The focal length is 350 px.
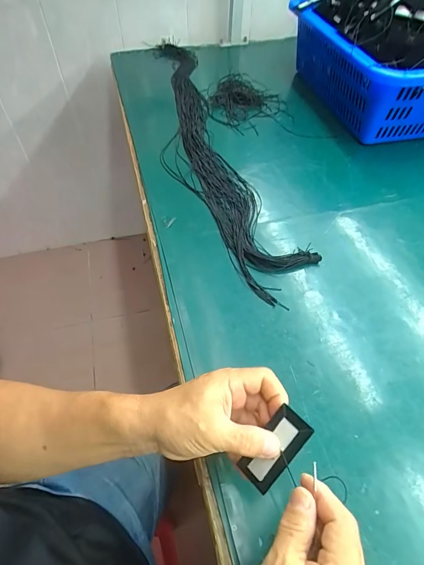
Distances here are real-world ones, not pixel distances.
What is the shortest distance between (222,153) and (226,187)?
4.36 inches

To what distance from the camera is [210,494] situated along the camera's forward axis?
342 mm

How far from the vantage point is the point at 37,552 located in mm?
267

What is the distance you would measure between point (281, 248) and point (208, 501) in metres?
0.35

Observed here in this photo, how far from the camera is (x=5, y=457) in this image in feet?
1.08

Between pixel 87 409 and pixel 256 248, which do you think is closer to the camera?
pixel 87 409

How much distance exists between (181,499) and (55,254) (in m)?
1.10

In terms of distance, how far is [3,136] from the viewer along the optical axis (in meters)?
1.01

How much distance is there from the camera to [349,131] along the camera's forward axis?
0.73 metres

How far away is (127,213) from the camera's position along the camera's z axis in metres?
1.55

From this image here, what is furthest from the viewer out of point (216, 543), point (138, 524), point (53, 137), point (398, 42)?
point (53, 137)

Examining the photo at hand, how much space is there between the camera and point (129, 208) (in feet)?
5.05

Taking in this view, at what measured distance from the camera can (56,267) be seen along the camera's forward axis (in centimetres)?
148.5

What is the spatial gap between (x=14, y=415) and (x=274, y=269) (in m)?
0.36

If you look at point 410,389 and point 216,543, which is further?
point 410,389

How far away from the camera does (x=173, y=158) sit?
700 mm

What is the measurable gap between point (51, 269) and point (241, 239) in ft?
3.86

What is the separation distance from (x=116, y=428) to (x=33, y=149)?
4.158 ft

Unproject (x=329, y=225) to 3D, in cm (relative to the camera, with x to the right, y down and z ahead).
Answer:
(19.1, -9.3, 57.4)

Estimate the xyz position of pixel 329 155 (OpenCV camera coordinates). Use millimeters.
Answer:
(228, -246, 686)

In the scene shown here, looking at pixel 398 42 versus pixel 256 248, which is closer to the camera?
pixel 256 248

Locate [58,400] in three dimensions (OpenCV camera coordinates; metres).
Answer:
(-0.146, 0.113, 0.337)

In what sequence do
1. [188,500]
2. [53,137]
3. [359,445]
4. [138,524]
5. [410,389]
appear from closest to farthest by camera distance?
[359,445]
[410,389]
[138,524]
[188,500]
[53,137]
